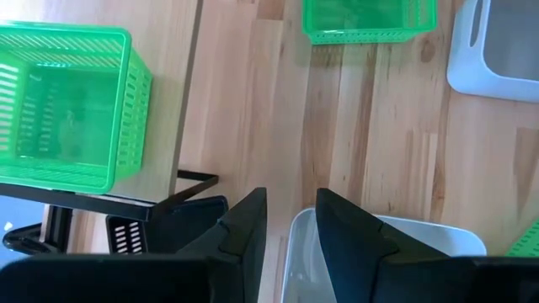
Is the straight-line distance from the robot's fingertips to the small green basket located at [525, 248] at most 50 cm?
yes
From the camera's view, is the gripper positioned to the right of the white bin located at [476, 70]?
no
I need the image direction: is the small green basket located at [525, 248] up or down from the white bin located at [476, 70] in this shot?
down
